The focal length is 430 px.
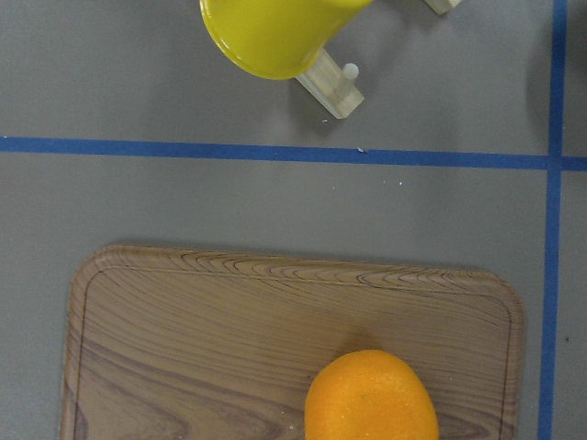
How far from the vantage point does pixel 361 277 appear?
28.1 centimetres

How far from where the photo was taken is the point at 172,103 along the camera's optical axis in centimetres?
29.0

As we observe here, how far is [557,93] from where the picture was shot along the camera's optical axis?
29.8 cm

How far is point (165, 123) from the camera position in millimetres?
290

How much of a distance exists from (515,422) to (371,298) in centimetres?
13.1

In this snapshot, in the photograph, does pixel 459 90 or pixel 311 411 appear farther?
pixel 459 90

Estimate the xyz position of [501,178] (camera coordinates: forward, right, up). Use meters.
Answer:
(0.297, 0.145, 0.029)

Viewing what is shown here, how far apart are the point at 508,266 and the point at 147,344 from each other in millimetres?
249

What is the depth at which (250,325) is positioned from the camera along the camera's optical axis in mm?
278

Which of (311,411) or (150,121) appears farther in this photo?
(150,121)

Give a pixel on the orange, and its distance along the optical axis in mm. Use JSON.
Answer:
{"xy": [371, 399], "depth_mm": 236}

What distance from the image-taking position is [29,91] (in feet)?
0.943

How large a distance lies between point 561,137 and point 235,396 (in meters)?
0.284

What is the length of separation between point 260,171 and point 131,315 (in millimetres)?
126

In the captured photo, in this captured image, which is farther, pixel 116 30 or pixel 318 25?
pixel 116 30

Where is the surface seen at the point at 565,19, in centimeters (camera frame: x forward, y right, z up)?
(29.8, 19.0, 14.0)

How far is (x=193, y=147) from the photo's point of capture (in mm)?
291

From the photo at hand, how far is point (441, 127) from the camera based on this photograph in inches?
11.64
